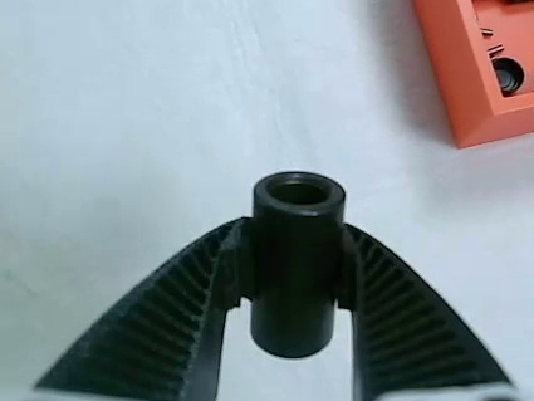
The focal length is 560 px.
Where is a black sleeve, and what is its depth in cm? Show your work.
Position in the image: (299, 289)
Edge pixels: (295, 359), (304, 173)
Size in pixels = √((304 − 295)² + (359 − 173)²) = 186 px
Real size ≈ 4.6 cm
Depth = focal length × real size ÷ size in pixels = 560 × 4.6 ÷ 186 = 13.8 cm
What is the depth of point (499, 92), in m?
0.197
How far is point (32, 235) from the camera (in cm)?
23.7
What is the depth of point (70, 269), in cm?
23.4
